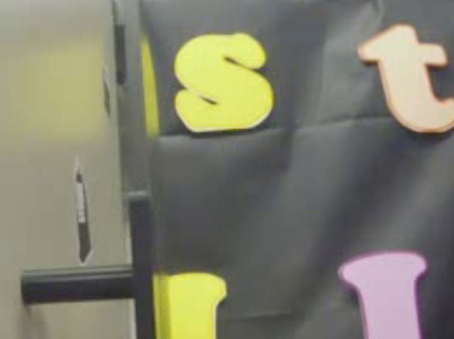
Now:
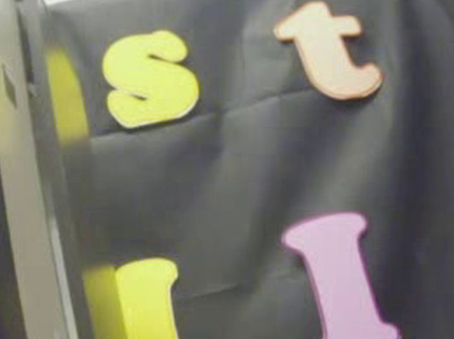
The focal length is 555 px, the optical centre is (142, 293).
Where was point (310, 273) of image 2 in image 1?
[362, 310]
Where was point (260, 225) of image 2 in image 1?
[317, 252]
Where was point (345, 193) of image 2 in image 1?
[408, 231]
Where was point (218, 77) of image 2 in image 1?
[293, 90]
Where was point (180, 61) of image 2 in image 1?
[256, 69]
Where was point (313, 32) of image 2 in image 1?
[398, 57]
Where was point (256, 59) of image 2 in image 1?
[335, 78]
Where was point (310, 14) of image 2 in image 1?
[397, 38]
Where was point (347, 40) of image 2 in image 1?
[431, 70]
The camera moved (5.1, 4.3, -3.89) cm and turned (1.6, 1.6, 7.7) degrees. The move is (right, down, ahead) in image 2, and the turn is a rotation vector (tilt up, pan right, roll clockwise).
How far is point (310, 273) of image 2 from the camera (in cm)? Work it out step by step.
Match in image 1: (362, 310)
Lens distortion: too large to triangulate
Depth by eye ≈ 90.3 cm
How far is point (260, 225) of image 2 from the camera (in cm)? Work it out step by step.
Match in image 1: (317, 252)
Lens distortion: too large to triangulate
Depth by eye ≈ 93.9 cm
